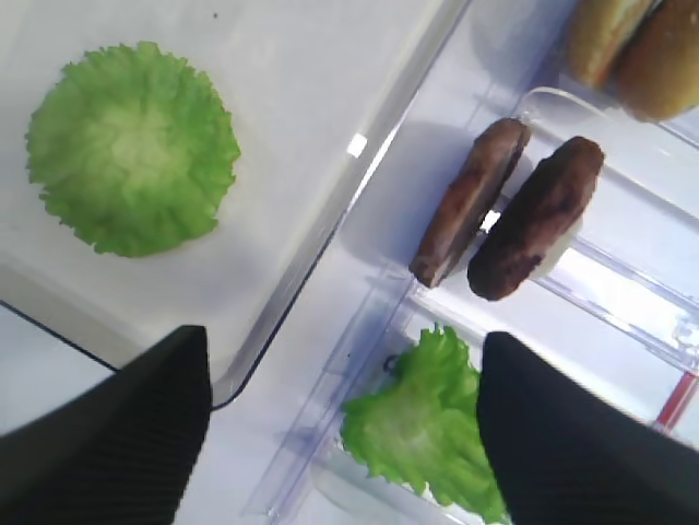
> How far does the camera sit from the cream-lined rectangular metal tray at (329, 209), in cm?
It's 31 cm away.
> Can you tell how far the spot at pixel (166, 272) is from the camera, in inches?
Depth: 13 in.
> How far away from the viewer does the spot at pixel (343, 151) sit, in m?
0.31 m, roughly.
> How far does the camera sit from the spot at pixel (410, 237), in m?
Roughly 0.32 m from the viewpoint.
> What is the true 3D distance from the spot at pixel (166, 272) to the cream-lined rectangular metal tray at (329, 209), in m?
Close to 0.10 m.
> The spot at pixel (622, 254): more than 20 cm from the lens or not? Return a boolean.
True
